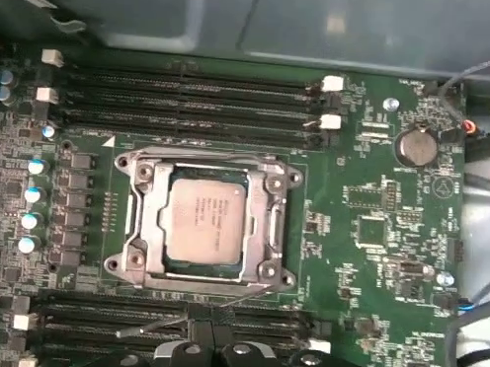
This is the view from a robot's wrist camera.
the chip located at x=205, y=218 grip opening (meters): 0.040
the chip located at x=205, y=218 z distance from camera (meters): 0.208
